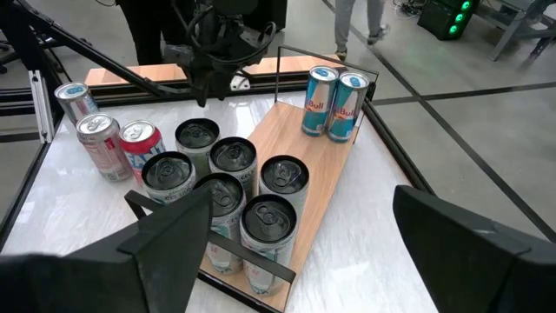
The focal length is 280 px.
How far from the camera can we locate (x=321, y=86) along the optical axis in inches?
19.80

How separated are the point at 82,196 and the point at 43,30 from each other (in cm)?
32.8

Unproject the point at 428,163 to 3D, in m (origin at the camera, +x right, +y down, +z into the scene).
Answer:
(0.968, 0.056, 1.802)

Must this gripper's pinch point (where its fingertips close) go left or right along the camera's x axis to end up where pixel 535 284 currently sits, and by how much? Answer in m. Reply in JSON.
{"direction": "right", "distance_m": 0.038}

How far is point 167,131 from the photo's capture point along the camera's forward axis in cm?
63.6

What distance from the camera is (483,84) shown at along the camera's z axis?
2531 mm

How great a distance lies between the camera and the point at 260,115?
2.285ft

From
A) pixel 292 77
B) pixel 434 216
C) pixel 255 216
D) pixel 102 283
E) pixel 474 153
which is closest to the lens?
pixel 102 283

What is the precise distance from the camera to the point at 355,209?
524mm

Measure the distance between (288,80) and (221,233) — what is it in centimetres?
58.9

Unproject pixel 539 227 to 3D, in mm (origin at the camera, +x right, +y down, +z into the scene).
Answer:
(1413, 394, 1505)

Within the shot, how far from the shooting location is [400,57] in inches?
110.14

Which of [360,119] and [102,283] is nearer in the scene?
[102,283]

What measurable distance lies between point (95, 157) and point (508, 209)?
1.975m

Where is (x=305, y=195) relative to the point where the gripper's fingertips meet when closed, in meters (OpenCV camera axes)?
(0.020, 0.028, 0.209)

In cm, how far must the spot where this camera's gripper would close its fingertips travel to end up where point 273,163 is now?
21.0

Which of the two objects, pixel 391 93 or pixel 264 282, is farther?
pixel 391 93

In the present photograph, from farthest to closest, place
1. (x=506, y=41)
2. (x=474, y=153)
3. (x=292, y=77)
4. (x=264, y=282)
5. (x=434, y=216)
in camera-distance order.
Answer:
(x=506, y=41)
(x=474, y=153)
(x=292, y=77)
(x=264, y=282)
(x=434, y=216)

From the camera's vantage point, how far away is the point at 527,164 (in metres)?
1.840

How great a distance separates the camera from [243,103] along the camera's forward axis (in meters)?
0.723

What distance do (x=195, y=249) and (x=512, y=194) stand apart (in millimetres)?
2122

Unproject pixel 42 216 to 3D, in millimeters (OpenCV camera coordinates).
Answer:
(-403, 105, 475)

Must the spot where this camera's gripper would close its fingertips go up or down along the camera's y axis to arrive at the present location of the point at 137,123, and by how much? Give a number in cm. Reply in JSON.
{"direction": "up", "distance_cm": 6.9}

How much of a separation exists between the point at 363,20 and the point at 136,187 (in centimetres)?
359.6

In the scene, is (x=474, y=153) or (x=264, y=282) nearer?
(x=264, y=282)

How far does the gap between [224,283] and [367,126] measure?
490 millimetres

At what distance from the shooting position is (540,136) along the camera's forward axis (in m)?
2.049
